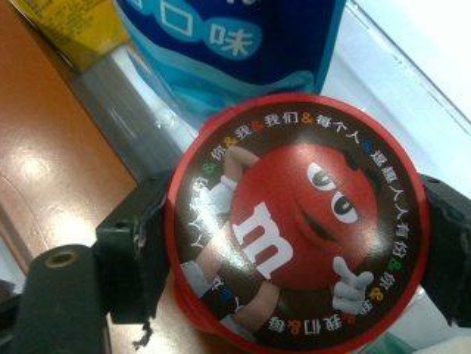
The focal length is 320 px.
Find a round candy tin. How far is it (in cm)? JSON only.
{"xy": [298, 219], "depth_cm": 8.1}
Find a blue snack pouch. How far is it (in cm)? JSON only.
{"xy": [228, 52], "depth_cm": 8.7}
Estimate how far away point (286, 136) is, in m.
0.083
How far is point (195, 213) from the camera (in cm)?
8.1
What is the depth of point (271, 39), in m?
0.081
